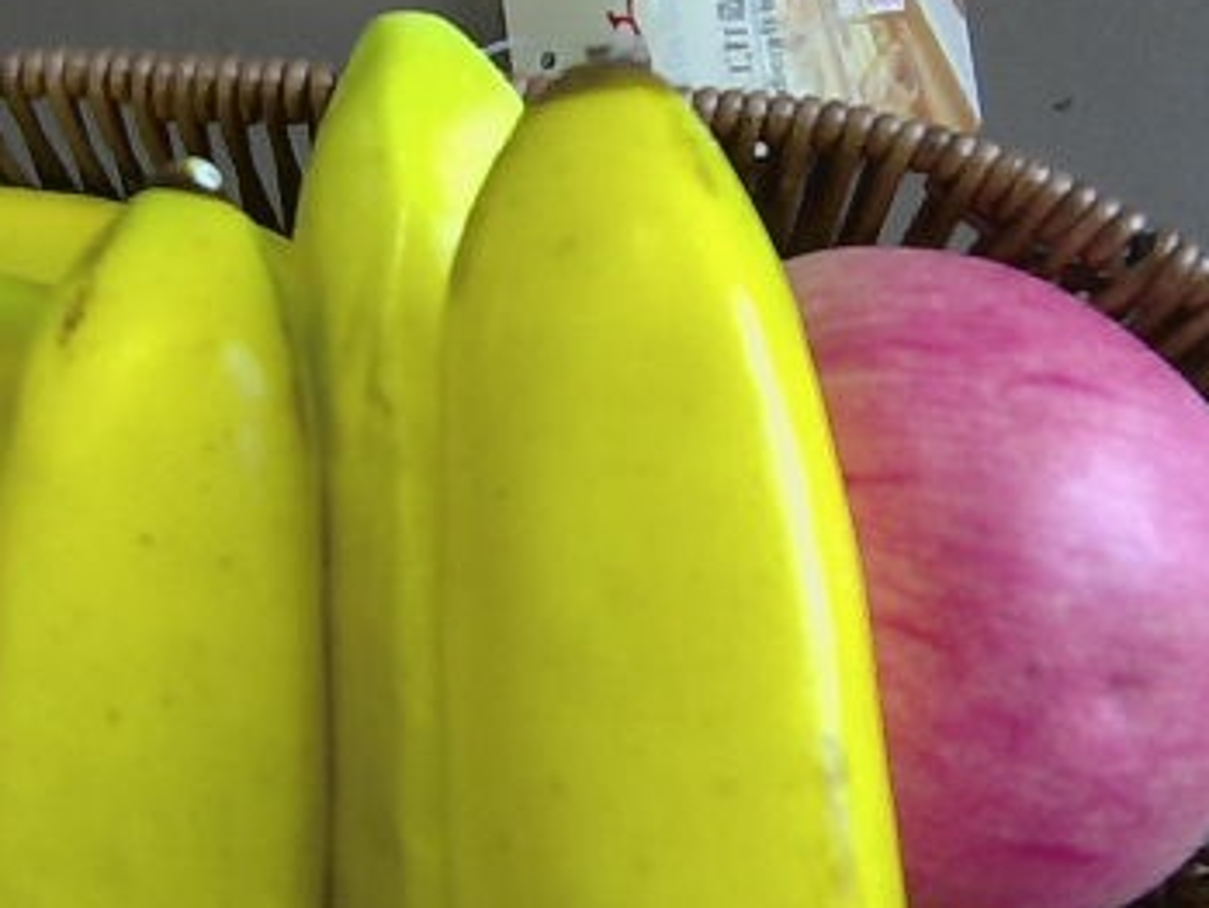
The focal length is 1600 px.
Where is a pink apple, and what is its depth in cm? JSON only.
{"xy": [1065, 531], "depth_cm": 16.0}
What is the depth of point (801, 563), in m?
0.137
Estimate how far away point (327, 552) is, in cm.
16.3
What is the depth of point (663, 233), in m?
0.144
